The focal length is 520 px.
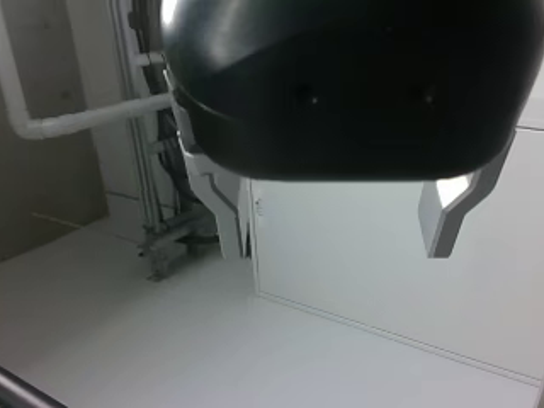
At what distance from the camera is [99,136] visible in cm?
246.7

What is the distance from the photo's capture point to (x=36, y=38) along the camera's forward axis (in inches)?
83.48

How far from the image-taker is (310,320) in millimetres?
1687

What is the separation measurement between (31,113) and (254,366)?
140.9 centimetres

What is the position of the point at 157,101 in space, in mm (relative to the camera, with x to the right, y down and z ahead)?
(-363, -326, 1676)

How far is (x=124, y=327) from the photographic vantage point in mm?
1741

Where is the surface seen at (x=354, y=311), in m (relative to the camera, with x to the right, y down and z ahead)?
(0.262, 0.343, 1.619)

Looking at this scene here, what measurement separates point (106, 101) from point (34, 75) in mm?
280

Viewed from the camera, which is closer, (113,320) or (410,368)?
(410,368)

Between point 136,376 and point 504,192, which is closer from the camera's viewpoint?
point 504,192

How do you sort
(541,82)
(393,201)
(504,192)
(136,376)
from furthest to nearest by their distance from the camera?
(136,376)
(393,201)
(504,192)
(541,82)

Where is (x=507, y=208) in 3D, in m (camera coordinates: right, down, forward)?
(0.578, 0.010, 1.244)

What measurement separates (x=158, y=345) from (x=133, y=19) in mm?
1044

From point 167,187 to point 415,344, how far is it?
111.1 centimetres

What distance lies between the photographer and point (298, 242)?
5.429 ft

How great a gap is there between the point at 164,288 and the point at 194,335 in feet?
1.131

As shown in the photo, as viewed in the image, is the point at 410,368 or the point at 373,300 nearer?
the point at 410,368

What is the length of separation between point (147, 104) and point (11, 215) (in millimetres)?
993

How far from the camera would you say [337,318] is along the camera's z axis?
1.665 metres

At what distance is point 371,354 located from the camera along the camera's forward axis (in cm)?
151.4

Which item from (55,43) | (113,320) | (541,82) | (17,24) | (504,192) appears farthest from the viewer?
(55,43)

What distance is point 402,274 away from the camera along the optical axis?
1476 mm

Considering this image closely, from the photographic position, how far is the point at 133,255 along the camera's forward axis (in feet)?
7.288
